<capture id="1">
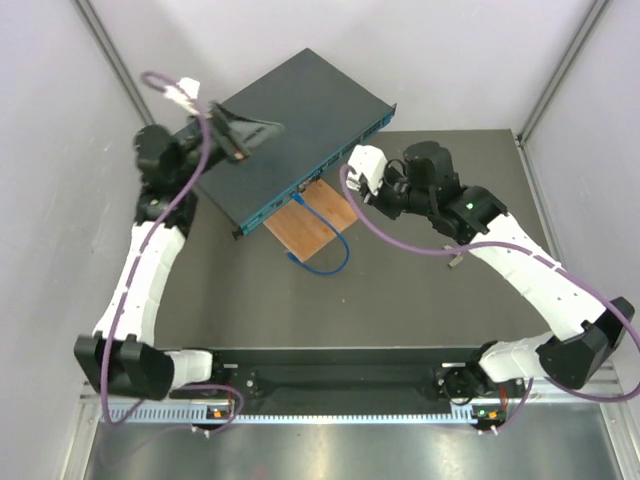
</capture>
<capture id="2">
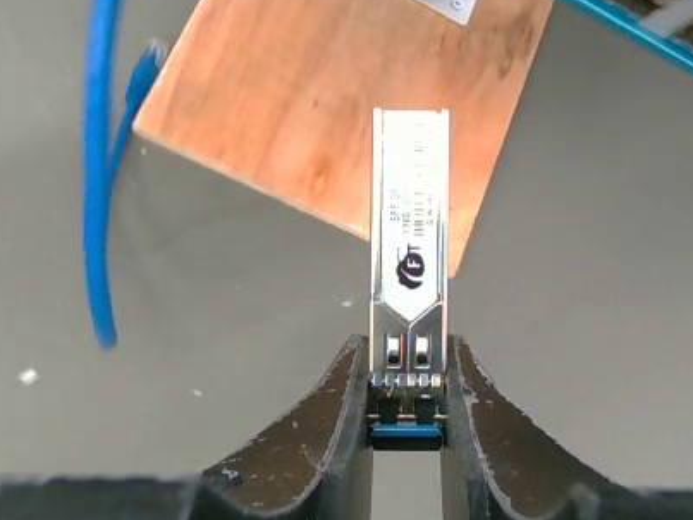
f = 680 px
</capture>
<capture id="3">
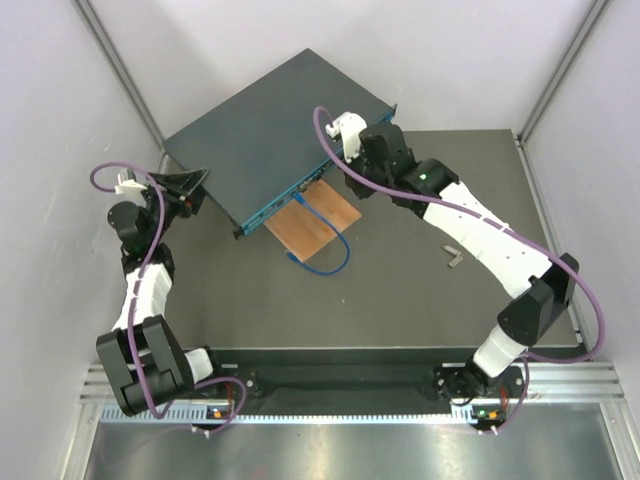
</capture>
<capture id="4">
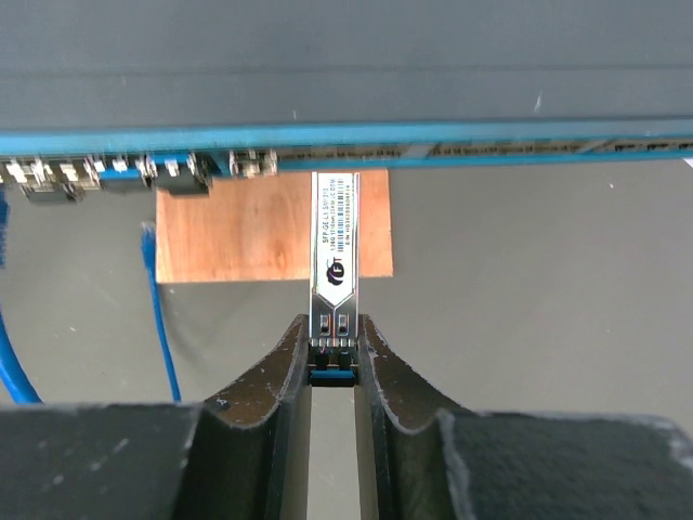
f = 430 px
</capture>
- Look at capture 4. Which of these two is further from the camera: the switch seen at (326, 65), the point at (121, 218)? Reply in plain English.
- I think the point at (121, 218).
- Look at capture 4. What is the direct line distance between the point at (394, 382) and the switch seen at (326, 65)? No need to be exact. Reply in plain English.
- Close to 0.09 m.
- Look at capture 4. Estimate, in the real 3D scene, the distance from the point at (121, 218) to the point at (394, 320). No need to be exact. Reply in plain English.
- They're about 0.28 m apart.
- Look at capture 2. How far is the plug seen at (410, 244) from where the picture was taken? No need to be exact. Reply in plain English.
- It's roughly 0.12 m from the lens.
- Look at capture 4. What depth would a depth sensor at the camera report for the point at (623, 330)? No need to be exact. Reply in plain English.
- I'd estimate 0.45 m.
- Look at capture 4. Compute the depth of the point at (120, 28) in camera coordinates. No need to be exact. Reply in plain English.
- Maybe 0.11 m.
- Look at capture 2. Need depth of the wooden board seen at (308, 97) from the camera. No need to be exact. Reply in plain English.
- Roughly 0.44 m from the viewpoint.
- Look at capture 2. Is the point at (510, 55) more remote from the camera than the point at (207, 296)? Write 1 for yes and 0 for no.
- 1
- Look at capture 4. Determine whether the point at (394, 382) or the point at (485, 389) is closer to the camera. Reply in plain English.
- That's the point at (394, 382).
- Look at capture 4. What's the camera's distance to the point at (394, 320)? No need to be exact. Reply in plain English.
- 0.42 m, roughly.
